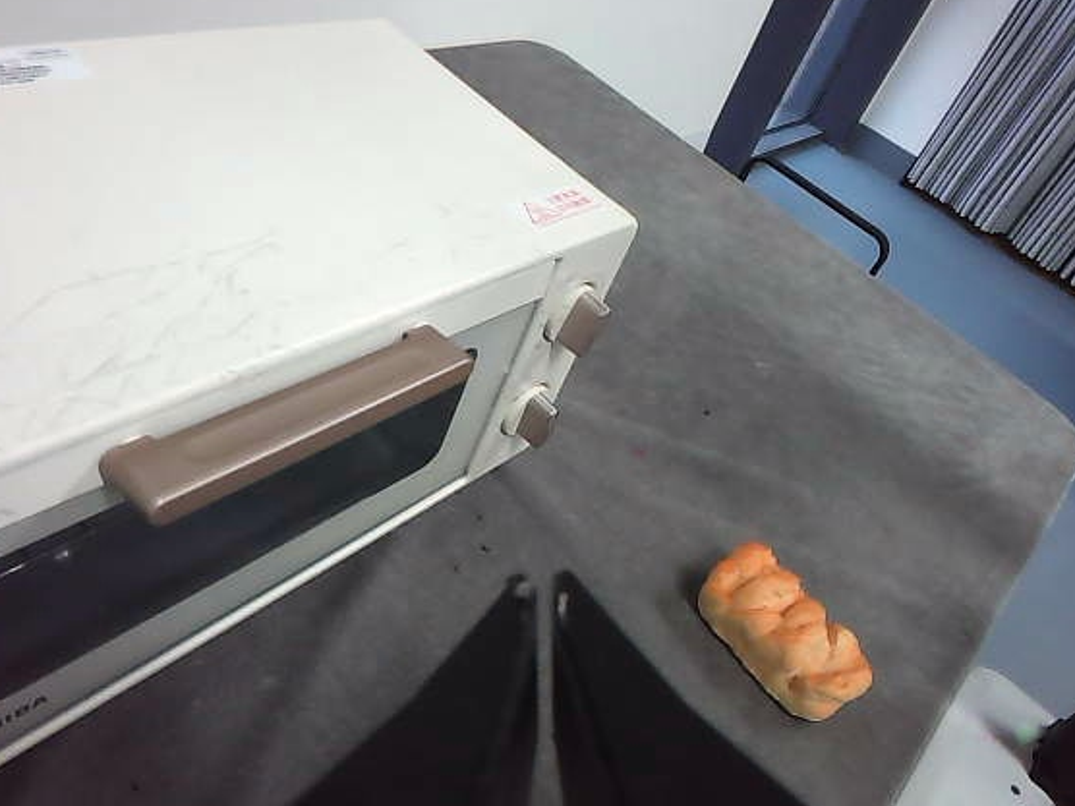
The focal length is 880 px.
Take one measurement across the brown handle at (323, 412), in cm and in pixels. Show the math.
True span ≈ 13.2 cm
Opposite edges: (122, 492), (468, 356)
Span in pixels = √((468 − 122)² + (492 − 356)²) = 372 px
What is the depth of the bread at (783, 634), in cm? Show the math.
True span ≈ 5.6 cm
Opposite edges: (749, 667), (817, 602)
Span in pixels = √((817 − 749)² + (667 − 602)²) = 94 px
Depth = focal length × true span ÷ span in pixels = 880 × 5.6 ÷ 94 = 52.4 cm
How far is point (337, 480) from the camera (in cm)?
40.2
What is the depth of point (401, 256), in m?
0.359
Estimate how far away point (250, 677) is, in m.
0.426
